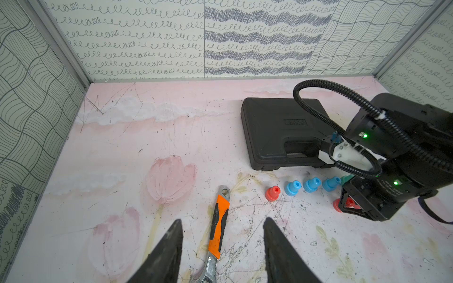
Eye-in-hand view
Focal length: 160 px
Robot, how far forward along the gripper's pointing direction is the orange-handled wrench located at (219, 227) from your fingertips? Approximately 5.3 inches.
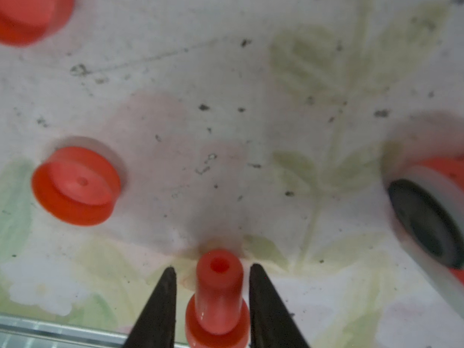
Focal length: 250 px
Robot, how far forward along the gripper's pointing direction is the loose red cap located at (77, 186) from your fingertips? Approximately 0.3 inches.
